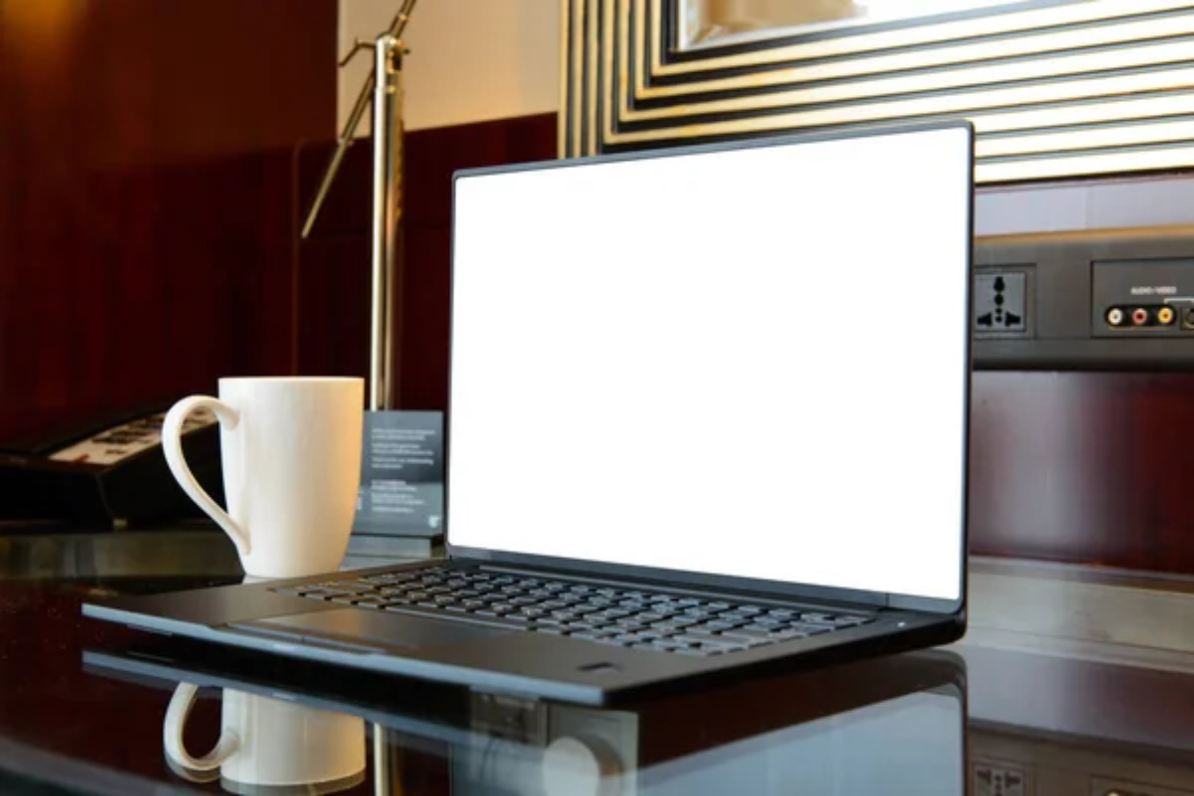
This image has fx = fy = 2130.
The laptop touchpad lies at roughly 887 mm from the camera.
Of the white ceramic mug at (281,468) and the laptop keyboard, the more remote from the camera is the white ceramic mug.
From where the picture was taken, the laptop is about 1032 mm away.
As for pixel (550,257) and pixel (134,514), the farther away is pixel (134,514).
